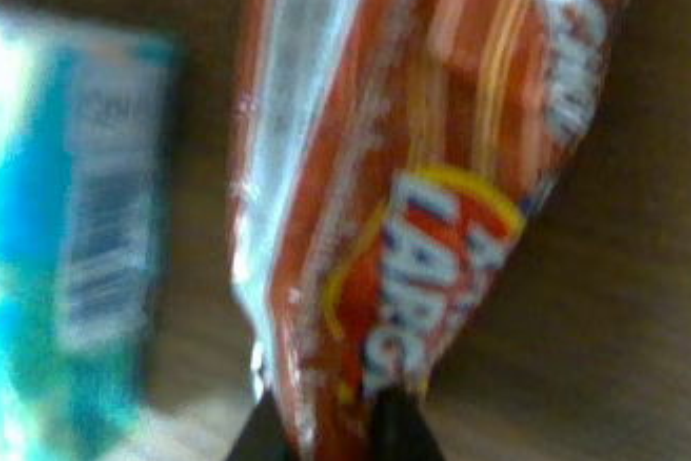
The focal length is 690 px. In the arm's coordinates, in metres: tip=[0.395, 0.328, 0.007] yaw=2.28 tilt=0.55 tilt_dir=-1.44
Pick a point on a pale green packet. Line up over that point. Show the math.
Pale green packet: pixel (1, 104)
Going straight down, the gripper lands at: (378, 382)
Offset right in the image ≈ -0.042 m
Offset up in the image ≈ 0.044 m
Image right, in the arm's axes = (cos(yaw), sin(yaw)) = (cos(2.28), sin(2.28)) = (-0.651, 0.759)
Image up, in the arm's axes = (-sin(yaw), cos(yaw)) = (-0.759, -0.651)
Move = offset right × image right + offset up × image up = -0.042 × (-0.651, 0.759) + 0.044 × (-0.759, -0.651) = (-0.006, -0.061) m
New position = tip + move = (0.395, 0.328) + (-0.006, -0.061) = (0.389, 0.267) m
Length of the move = √((-0.006)² + (-0.061)²) = 0.061 m
Lined up before moving (within 0.02 m)? 0.061 ≥ 0.02, so no
